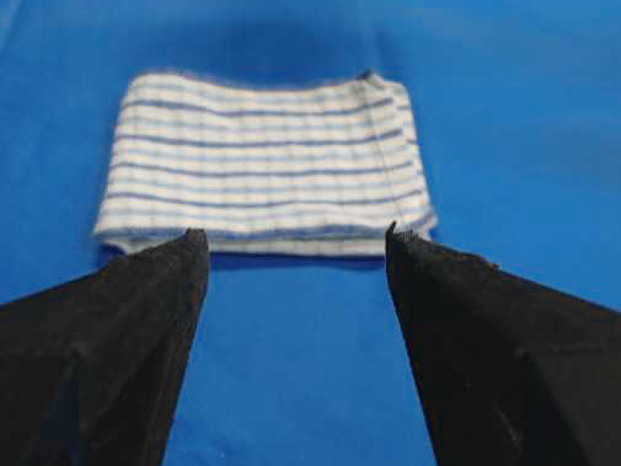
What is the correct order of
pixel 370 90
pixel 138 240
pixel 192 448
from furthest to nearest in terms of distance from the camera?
pixel 370 90 > pixel 138 240 > pixel 192 448

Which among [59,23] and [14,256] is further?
[59,23]

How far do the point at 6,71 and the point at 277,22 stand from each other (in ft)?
0.658

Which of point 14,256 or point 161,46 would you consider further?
point 161,46

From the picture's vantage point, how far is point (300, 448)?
34.3cm

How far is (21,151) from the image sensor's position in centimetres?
46.5

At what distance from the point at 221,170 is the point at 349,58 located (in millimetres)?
156

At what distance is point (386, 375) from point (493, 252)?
10.6cm

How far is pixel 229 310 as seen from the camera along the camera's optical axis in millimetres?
395

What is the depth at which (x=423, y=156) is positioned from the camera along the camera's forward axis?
1.603 ft

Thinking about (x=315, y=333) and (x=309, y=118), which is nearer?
(x=315, y=333)

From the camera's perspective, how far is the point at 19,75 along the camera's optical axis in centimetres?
52.1

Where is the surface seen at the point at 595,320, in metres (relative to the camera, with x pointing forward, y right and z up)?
(0.097, 0.034, -0.011)

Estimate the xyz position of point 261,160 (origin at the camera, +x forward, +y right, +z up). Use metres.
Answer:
(0.468, -0.029, 0.044)

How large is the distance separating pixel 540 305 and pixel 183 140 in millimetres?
393

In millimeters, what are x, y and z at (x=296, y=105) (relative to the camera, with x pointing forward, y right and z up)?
(507, -9, 83)

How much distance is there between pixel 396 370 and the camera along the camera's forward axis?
37.3 cm

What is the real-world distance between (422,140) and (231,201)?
13.6cm

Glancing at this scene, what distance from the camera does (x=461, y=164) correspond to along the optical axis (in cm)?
48.7

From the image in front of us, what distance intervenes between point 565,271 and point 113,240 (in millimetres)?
243

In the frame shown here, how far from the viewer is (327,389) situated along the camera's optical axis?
365 millimetres

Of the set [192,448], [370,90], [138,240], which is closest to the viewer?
[192,448]

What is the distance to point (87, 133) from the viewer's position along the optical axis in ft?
1.581
